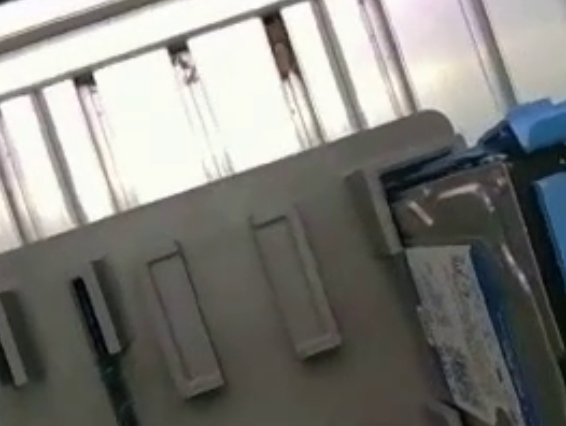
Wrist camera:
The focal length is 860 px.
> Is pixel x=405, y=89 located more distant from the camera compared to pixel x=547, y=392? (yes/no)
Yes.
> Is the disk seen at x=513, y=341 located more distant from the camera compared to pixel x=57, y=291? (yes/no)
No.
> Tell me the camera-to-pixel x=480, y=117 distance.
It's about 353 millimetres away.
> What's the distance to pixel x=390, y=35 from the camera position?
Roughly 355 millimetres from the viewpoint.
